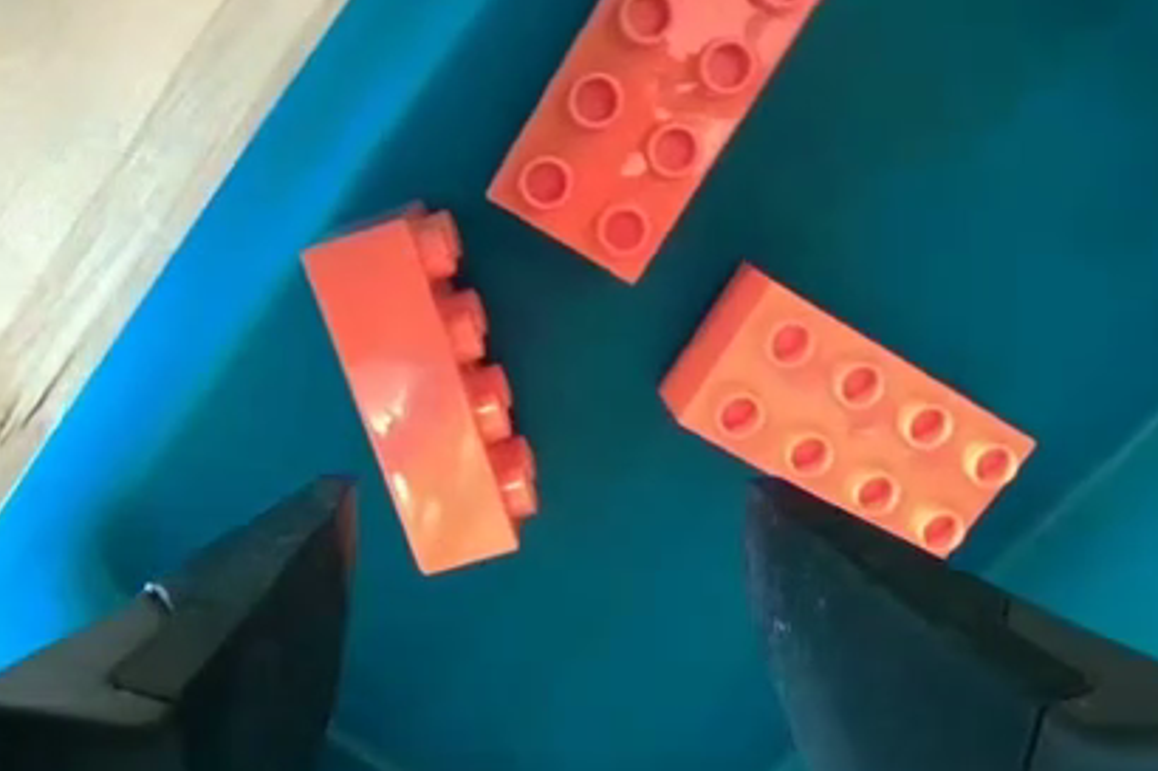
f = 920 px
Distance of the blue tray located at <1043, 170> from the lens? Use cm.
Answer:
The blue tray located at <1043, 170> has a depth from the camera of 18.1 cm.
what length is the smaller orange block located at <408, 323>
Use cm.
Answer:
The overall length of the smaller orange block located at <408, 323> works out to 6.5 cm.
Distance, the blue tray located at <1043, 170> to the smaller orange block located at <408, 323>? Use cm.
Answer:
The blue tray located at <1043, 170> and the smaller orange block located at <408, 323> sit about 13.0 cm from each other.
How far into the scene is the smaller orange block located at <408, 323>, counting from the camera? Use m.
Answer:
In this image, the depth of the smaller orange block located at <408, 323> is roughly 0.159 m.
